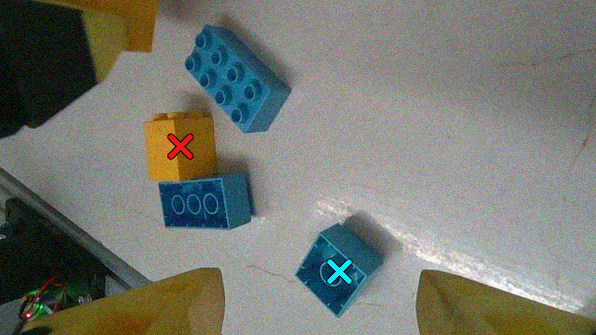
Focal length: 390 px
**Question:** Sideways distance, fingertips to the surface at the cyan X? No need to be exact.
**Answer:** right by 1 cm

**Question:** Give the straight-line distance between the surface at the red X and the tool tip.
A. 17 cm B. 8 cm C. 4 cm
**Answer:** A

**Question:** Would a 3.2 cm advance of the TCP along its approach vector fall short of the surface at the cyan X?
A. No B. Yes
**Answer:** B

